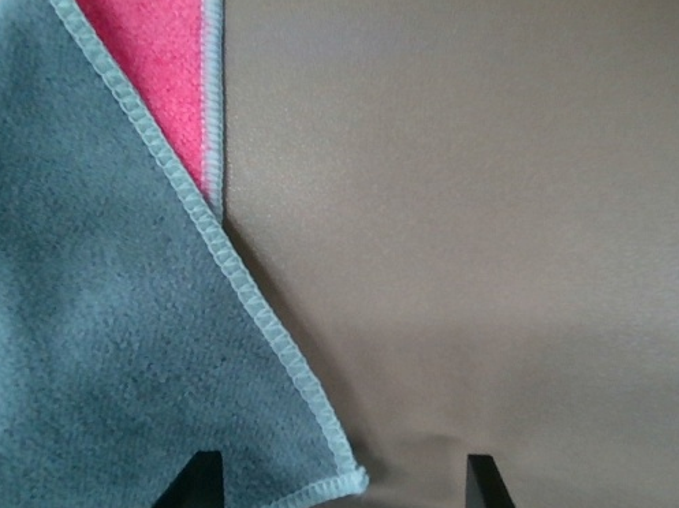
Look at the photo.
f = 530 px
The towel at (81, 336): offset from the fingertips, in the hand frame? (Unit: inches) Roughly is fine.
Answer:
3 in left; 2 in up; 0 in back.
